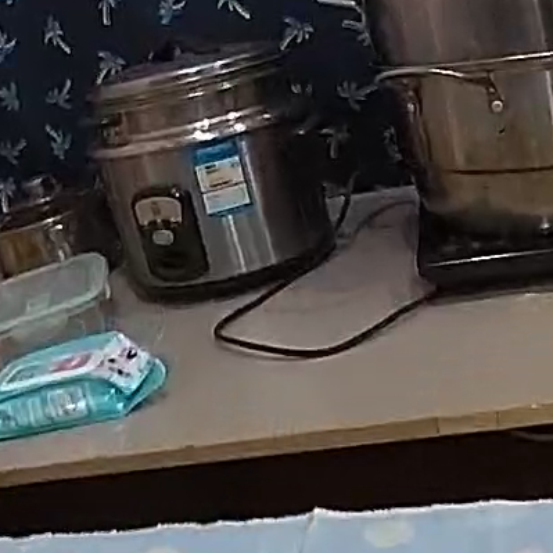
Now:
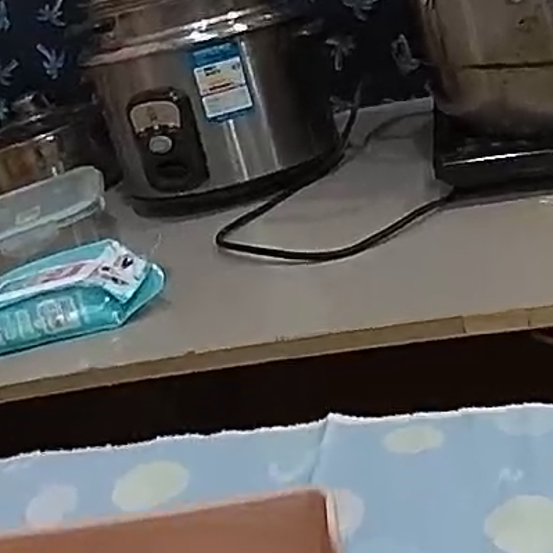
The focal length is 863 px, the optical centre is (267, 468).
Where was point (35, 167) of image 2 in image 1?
[43, 248]
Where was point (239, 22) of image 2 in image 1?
[238, 122]
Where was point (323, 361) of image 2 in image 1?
[310, 455]
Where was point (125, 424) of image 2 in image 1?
[129, 510]
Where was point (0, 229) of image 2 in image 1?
[12, 315]
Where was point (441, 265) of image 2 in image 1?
[421, 365]
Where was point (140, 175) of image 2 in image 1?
[143, 264]
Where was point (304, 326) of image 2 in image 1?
[293, 423]
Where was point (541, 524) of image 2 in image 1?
out of view
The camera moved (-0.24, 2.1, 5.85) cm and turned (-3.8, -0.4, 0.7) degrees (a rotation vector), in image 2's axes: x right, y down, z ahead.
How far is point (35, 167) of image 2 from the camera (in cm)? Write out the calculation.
Same point in image 1: (43, 248)
Lens distortion: too large to triangulate
Estimated depth ~ 101.3 cm
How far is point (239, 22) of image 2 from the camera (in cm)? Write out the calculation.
Same point in image 1: (238, 122)
Lens distortion: too large to triangulate
Estimated depth ~ 76.7 cm
